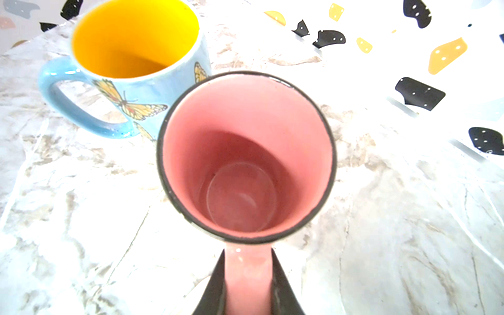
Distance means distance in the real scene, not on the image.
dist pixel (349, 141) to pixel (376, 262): 0.126 m
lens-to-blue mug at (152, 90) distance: 0.109 m
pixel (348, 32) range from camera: 0.265 m
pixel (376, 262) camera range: 0.176 m
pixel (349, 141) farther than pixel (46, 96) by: 0.093 m
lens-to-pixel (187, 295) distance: 0.162 m
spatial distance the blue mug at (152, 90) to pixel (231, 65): 0.181 m
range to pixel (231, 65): 0.264 m
